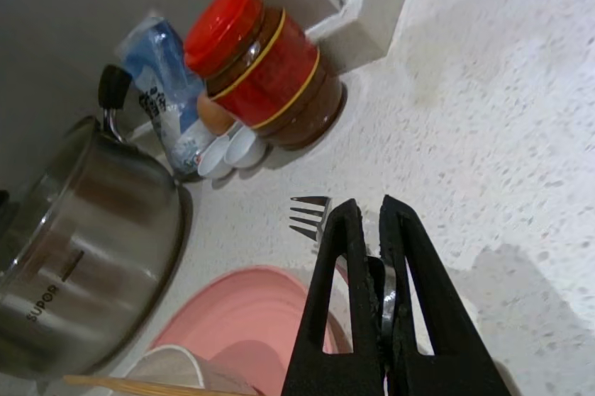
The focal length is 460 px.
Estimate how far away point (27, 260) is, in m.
0.37
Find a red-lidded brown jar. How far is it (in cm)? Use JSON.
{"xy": [262, 68], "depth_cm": 34.0}
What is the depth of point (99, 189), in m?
0.41
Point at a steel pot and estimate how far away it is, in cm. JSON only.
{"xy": [54, 302], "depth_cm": 38.8}
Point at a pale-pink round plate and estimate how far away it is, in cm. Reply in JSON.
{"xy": [234, 324], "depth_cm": 31.5}
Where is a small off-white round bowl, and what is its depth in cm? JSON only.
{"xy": [247, 149], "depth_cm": 43.5}
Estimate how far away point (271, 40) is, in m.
0.34
